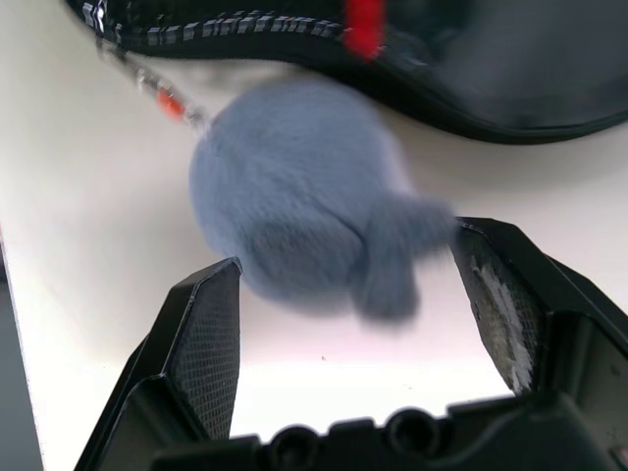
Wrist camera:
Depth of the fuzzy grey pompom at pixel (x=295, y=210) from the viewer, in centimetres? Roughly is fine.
10 centimetres

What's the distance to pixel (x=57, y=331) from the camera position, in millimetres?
185 millimetres

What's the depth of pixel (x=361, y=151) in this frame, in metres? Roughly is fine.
0.10 metres

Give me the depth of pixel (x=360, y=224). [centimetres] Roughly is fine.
10 centimetres

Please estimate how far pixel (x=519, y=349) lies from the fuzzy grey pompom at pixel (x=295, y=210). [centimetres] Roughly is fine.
6 centimetres

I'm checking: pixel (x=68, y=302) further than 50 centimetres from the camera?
Nope

